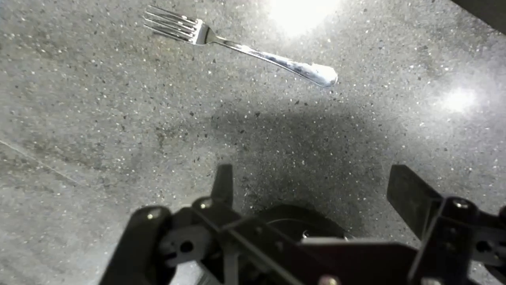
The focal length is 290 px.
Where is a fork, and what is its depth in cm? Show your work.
Pixel: (268, 57)
Edges: (144, 15), (338, 77)
Size in the image = √((338 - 144)² + (77 - 15)²) = 204 px
True size ≈ 20.7 cm
Depth = focal length × true size / size in the image = 290 × 20.7 / 204 = 29.4 cm
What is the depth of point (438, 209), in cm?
11.9
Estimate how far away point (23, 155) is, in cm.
35.5
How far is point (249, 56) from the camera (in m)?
0.297
